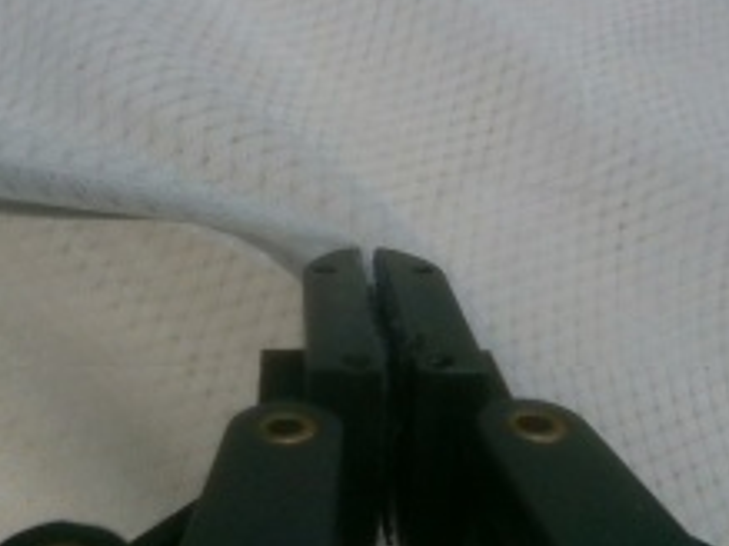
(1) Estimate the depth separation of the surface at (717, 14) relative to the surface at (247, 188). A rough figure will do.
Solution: 129 millimeters
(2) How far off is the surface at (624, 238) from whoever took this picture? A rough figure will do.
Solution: 229 millimeters
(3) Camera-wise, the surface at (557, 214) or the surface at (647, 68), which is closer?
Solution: The surface at (557, 214)
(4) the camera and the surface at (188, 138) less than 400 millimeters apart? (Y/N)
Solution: Y
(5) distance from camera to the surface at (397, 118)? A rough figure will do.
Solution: 229 millimeters
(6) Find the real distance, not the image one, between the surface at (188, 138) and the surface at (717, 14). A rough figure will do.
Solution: 237 millimeters
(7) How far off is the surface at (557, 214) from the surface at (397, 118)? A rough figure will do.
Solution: 57 millimeters
